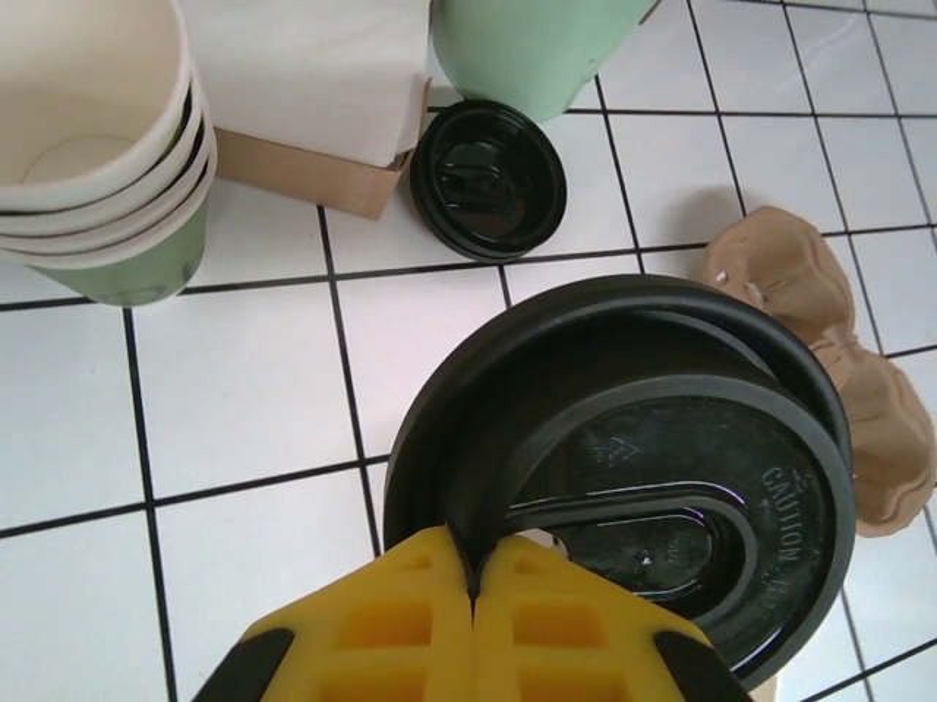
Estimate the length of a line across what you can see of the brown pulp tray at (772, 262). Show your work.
Physical size ≈ 21.3 cm
Opposite edges: (740, 221), (918, 512)
Apparent size = sqrt((918 - 740)^2 + (512 - 221)^2) = 341 px
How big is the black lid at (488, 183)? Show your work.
Physical size ≈ 8.7 cm
Opposite edges: (431, 126), (545, 239)
Apparent size = sqrt((545 - 431)^2 + (239 - 126)^2) = 161 px
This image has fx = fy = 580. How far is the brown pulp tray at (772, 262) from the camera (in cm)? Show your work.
Distance = focal length * physical size / apparent size = 580 * 21.3 / 341 = 36.2 cm
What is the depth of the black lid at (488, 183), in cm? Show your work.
Distance = focal length * physical size / apparent size = 580 * 8.7 / 161 = 31.3 cm
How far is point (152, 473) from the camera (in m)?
0.269
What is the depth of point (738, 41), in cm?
44.8
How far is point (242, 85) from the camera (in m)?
0.272
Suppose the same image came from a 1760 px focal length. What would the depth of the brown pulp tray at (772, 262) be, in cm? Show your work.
Distance = focal length * physical size / apparent size = 1760 * 21.3 / 341 = 109.9 cm
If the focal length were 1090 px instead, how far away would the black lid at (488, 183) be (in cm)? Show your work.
Distance = focal length * physical size / apparent size = 1090 * 8.7 / 161 = 58.9 cm
